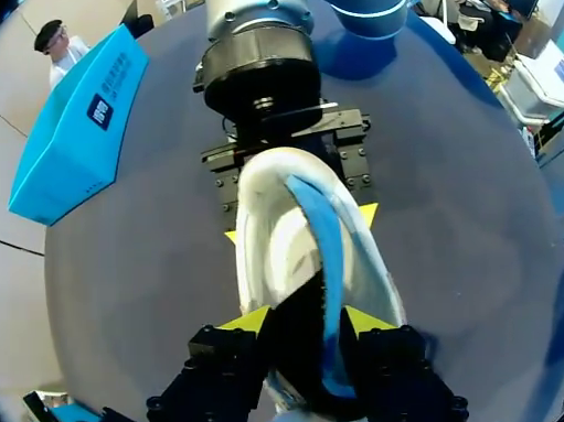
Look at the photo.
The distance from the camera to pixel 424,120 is 9.3 inches.
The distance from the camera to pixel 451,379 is 5.7 inches.
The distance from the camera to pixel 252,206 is 5.3 inches.
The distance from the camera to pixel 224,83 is 4.0 inches.
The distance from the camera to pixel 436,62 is 10.4 inches.
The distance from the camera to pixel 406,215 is 8.2 inches.
